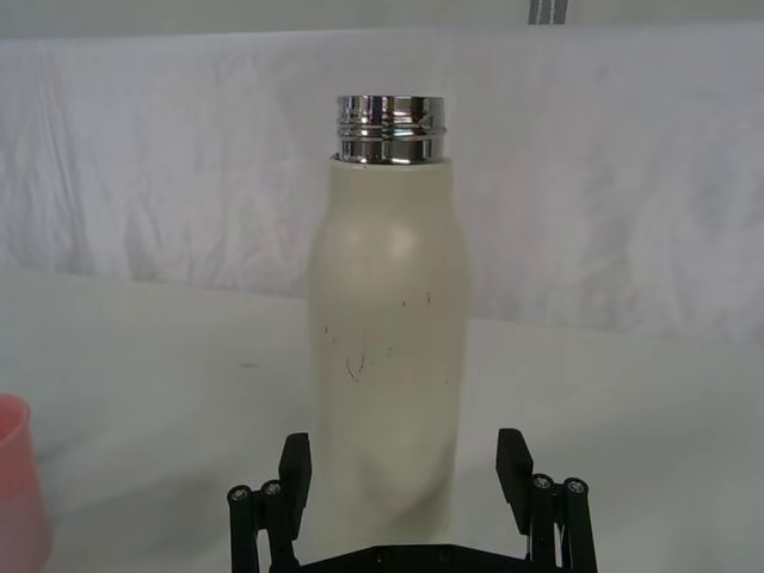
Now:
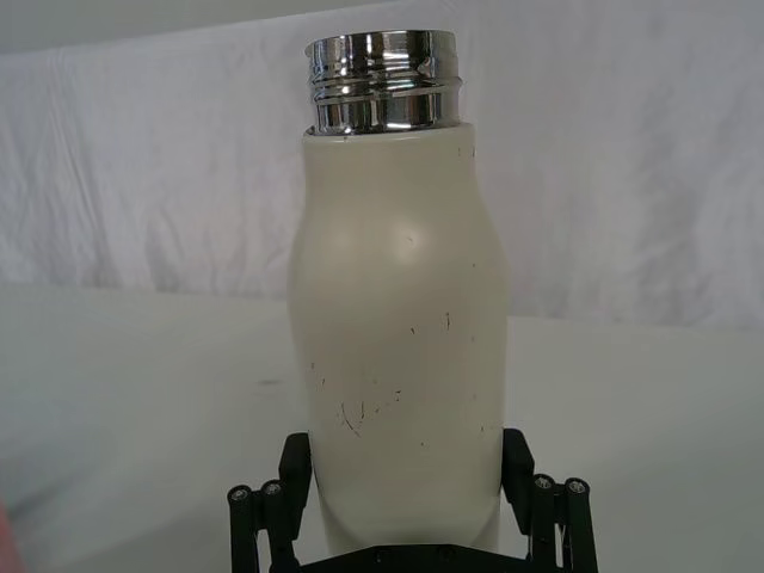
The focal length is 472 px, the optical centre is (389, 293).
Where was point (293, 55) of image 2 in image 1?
[282, 68]
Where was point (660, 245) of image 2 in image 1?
[600, 260]
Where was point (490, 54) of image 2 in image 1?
[460, 83]
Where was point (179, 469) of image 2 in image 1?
[169, 436]
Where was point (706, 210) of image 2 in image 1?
[638, 232]
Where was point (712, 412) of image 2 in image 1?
[629, 401]
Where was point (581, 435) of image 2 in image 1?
[522, 416]
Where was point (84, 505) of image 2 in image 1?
[82, 464]
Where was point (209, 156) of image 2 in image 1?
[195, 155]
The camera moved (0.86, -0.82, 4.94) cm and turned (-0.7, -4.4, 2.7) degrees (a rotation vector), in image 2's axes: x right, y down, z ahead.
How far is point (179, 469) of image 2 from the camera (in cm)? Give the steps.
In image 1: (169, 436)
Lens distortion: small
Without the rotation = (169, 436) rotated by (0.7, 4.4, -2.7) degrees = (219, 434)
Disparity in x = 219 − 179 = 40 px
Pixels from centre = 219 − 389 = -170 px
Depth = (focal length × move right − pixels from centre × move ahead) ÷ disparity = (472 × 0.86 − (-170) × 4.94) ÷ 40 = (405.92 − (-839.8)) ÷ 40 = 1245.72 ÷ 40 = 31.1 cm
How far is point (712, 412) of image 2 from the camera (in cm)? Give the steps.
In image 1: (629, 401)
Lens distortion: small
Without the rotation = (629, 401) rotated by (0.7, 4.4, -2.7) degrees = (681, 387)
Disparity in x = 681 − 712 = -31 px
Pixels from centre = 681 − 389 = 292 px
Depth = (focal length × move right − pixels from centre × move ahead) ÷ disparity = (472 × 0.86 − 292 × 4.94) ÷ (-31) = (405.92 − 1442.48) ÷ (-31) = -1036.56 ÷ (-31) = 33.4 cm
